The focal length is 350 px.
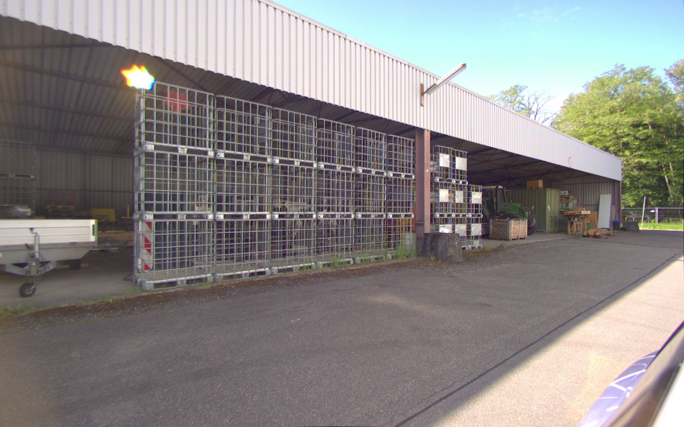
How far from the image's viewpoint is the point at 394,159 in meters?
11.2

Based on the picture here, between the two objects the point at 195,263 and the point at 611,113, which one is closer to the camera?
the point at 195,263

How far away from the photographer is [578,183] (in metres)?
30.8

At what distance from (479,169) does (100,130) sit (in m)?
26.7

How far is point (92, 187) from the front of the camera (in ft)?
56.7

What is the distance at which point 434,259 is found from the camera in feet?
33.1

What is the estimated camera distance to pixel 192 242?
25.8 feet

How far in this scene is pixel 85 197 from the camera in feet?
56.0

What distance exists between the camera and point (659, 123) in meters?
43.4

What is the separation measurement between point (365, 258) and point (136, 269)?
17.1 feet

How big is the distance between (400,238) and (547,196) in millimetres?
17357

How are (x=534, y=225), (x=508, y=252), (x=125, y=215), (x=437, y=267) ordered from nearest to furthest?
(x=437, y=267), (x=508, y=252), (x=125, y=215), (x=534, y=225)

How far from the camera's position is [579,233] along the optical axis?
22.0 m

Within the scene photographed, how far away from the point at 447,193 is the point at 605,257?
201 inches

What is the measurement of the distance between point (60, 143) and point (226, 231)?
13.4 metres

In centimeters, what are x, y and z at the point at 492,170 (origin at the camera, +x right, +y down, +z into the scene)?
(1259, -301, 2867)

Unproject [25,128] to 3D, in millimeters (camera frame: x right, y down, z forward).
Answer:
(-11928, -2995, 13542)

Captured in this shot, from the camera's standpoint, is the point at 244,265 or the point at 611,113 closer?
the point at 244,265

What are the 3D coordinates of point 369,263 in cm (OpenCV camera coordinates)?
(84, 134, 919)

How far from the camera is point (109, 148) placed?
17324 millimetres

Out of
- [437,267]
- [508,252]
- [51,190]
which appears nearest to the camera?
[437,267]

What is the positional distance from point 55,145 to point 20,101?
5766mm
